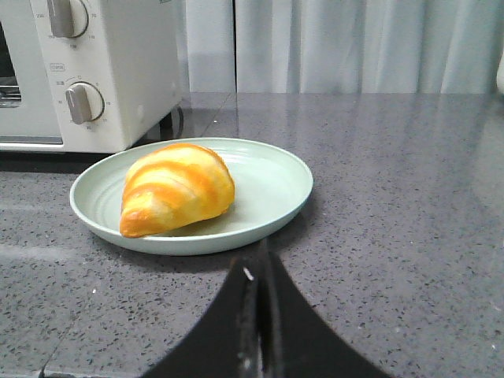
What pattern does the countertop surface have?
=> It has a fine speckled pattern in grey and dark tones.
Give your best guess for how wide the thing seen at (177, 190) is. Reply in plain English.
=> Measured across, the thing seen at (177, 190) comes to 8.0 cm.
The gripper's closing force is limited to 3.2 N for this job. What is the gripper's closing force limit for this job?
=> 3.2 N
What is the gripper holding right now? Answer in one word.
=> Nothing
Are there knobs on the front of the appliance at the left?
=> Yes, there are.
